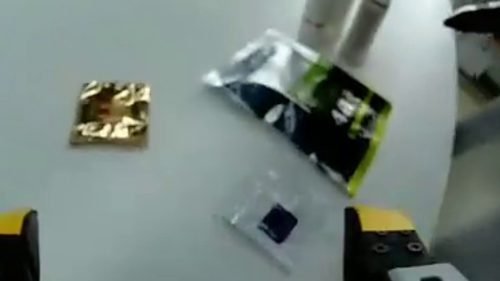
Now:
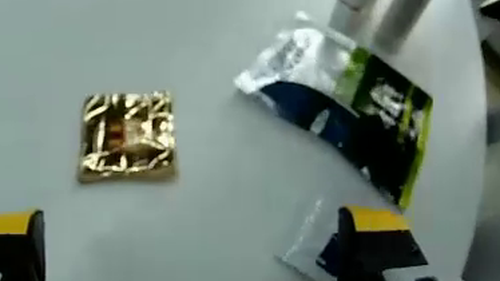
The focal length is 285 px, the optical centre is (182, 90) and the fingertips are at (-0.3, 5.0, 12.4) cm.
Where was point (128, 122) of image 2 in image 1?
[115, 102]
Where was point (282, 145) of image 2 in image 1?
[240, 129]
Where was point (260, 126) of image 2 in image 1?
[223, 113]
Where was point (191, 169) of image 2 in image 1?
[161, 140]
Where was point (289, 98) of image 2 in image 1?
[249, 93]
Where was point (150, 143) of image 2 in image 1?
[130, 119]
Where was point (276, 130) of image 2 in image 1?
[236, 118]
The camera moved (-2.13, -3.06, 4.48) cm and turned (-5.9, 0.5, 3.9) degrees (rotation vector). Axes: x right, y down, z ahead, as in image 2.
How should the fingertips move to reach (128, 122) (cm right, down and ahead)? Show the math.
Match in image 1: (115, 102)
Lens distortion: small
Corrected for the turn = (115, 102) rotated by (5.9, -0.5, -3.9) degrees = (112, 77)
Disparity in y = 77 − 122 = -45 px
Pixels from centre = 77 − 90 = -13 px
Depth = (focal length × move down − pixels from centre × move ahead) / disparity = (285 × (-3.06) − (-13) × 4.48) / (-45) = (-872.1 − (-58.24)) / (-45) = -813.86 / (-45) = 18.1 cm
Right of the camera = (x − centre x) × depth / focal length = (128 − 182) × 18.1 / 285 = -3.4 cm
Down from the camera = (y − centre y) × depth / focal length = (122 − 90) × 18.1 / 285 = 2.0 cm
From the fingertips = (right, down, depth) − fingertips = (-3.4, 2.0, 18.1) − (-0.3, 5.0, 12.4) = (-3.1, -3.0, 5.7) cm
Would the fingertips close on that exact spot? no
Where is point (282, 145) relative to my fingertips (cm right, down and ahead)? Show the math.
Match in image 1: (240, 129)
Lens distortion: small
Corrected for the turn = (240, 129) rotated by (5.9, -0.5, -3.9) degrees = (238, 95)
Disparity in y = 95 − 145 = -50 px
Pixels from centre = 95 − 90 = 5 px
Depth = (focal length × move down − pixels from centre × move ahead) / disparity = (285 × (-3.06) − 5 × 4.48) / (-50) = (-872.1 − 22.4) / (-50) = -894.5 / (-50) = 17.9 cm
Right of the camera ≈ 6.7 cm
Down from the camera ≈ 3.6 cm
From the fingertips = (right, down, depth) − fingertips = (6.7, 3.6, 17.9) − (-0.3, 5.0, 12.4) = (7.0, -1.4, 5.5) cm
Would the fingertips close on that exact spot? no
